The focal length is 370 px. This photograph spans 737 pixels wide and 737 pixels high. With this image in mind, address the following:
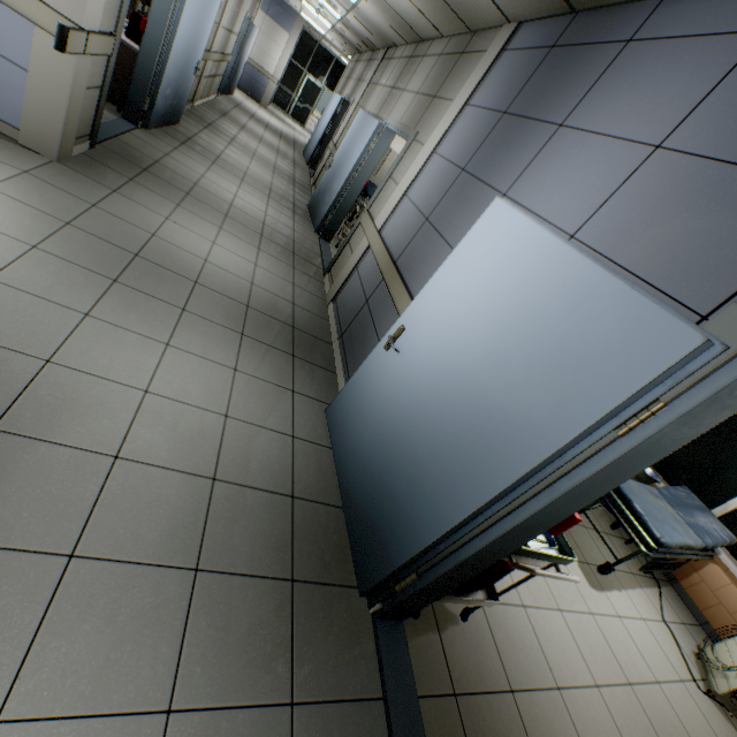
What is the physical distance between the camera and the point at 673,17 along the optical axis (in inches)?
75.2

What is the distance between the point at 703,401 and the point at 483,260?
49.5 inches

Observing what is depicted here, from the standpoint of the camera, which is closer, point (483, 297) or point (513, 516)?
point (513, 516)

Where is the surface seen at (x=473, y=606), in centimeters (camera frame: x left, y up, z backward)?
(-68, -155, -239)

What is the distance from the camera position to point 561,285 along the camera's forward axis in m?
1.68

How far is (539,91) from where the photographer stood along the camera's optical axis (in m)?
2.66

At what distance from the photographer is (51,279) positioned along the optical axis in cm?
246

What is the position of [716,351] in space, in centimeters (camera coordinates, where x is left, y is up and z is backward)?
(-114, 5, -121)

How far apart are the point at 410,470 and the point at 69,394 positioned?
6.23 feet

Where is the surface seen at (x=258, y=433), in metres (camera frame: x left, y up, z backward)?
(0.76, -0.45, -2.56)

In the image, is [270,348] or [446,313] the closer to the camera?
[446,313]

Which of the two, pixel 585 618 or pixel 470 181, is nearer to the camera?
pixel 470 181

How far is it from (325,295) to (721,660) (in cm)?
579

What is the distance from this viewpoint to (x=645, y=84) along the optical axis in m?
1.90

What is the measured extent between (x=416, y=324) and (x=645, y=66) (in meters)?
1.80

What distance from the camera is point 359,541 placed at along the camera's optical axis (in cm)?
224

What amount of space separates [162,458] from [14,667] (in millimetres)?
947

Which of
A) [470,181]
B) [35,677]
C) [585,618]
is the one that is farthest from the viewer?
[585,618]

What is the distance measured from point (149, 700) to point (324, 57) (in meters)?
22.1

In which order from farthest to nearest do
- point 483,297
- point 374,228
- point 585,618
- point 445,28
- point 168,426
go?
point 445,28 > point 374,228 > point 585,618 > point 168,426 > point 483,297

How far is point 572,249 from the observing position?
1686 millimetres

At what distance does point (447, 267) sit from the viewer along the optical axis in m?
2.39

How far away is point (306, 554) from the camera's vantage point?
2.12 m
